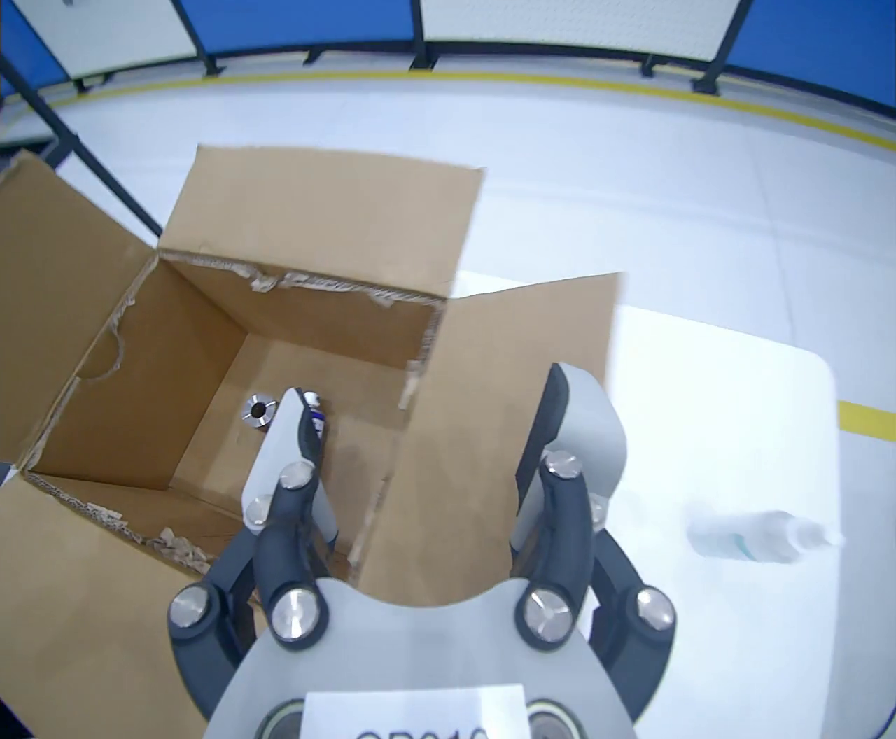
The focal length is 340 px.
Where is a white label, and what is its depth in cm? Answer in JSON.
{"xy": [493, 712], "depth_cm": 4.6}
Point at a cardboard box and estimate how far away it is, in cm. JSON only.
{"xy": [309, 268], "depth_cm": 27.7}
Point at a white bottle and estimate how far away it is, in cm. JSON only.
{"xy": [770, 535], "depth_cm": 23.5}
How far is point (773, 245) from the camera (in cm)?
120.6
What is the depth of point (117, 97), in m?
2.077
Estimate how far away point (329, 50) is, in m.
1.932
